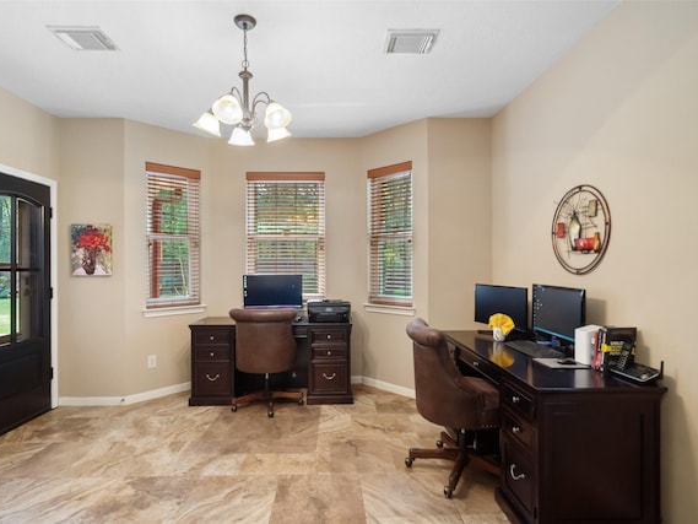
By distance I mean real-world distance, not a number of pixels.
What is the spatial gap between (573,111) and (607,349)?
5.06ft

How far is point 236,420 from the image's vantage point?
3.12 m

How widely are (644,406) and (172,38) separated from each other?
3.31 metres

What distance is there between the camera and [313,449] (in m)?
2.64

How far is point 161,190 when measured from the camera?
372 centimetres

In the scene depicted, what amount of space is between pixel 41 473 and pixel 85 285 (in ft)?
5.60

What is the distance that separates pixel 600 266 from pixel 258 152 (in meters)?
3.37

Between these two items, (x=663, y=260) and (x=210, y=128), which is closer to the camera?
(x=663, y=260)

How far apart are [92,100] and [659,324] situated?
4325 millimetres

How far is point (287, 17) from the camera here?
2083 mm

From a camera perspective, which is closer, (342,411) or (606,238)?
(606,238)

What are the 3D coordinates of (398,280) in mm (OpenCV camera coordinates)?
(516, 197, 3849)

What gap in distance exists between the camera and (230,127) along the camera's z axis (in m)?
3.70

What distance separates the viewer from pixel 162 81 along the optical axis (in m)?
2.78

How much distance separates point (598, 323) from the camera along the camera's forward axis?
221 cm

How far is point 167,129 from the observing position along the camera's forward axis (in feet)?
12.2

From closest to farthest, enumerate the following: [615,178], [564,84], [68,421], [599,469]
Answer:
[599,469]
[615,178]
[564,84]
[68,421]

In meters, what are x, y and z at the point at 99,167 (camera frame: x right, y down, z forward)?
(-2.46, -0.93, 3.43)

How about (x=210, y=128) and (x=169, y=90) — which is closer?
(x=210, y=128)

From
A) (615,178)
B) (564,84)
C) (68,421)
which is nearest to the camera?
(615,178)

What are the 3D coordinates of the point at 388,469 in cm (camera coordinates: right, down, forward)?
(26, 139, 240)

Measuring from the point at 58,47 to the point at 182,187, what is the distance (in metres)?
1.65

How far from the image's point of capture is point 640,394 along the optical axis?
1.69m
